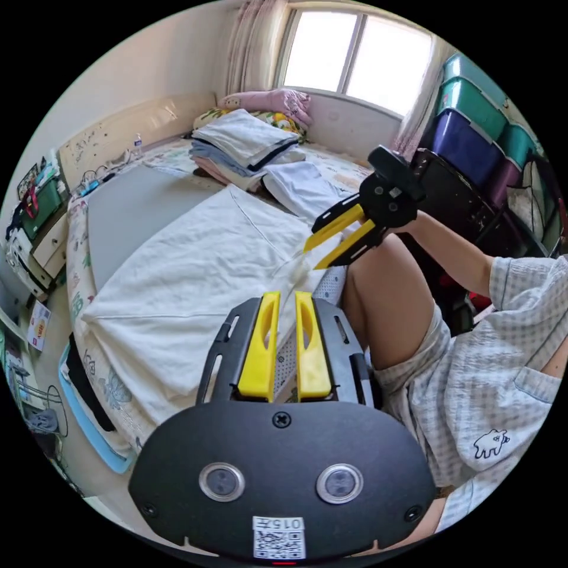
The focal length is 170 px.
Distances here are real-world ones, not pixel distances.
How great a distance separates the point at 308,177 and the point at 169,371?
2.102ft

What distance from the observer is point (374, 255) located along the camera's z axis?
0.293 m

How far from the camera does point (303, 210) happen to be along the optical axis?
1.342ft

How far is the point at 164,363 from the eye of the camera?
176 millimetres

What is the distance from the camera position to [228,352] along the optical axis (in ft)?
0.244

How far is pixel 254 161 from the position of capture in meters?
0.418

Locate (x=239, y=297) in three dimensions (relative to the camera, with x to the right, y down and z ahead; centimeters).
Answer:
(-7.2, 1.3, 24.9)

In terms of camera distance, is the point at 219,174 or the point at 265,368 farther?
the point at 219,174

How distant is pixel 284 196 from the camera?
16.27 inches

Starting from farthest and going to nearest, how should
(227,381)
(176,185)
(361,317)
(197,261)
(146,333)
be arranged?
(176,185), (361,317), (197,261), (146,333), (227,381)

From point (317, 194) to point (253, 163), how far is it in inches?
8.75

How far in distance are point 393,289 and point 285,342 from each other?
22.0 cm

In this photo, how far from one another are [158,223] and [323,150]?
4.412 feet

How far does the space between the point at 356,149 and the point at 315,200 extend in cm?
120.8

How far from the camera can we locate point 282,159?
0.460 metres

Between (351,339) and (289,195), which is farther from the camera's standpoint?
(289,195)

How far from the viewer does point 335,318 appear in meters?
0.096

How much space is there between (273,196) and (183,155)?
32.79 inches

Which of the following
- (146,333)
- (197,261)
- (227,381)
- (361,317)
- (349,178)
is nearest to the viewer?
(227,381)

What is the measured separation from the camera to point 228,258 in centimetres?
28.4

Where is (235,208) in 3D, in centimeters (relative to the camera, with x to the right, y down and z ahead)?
(-12.4, -19.5, 36.3)

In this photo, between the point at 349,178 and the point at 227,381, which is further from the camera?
the point at 349,178

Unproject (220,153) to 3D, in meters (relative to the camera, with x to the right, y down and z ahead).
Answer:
(-0.221, -0.453, 0.418)
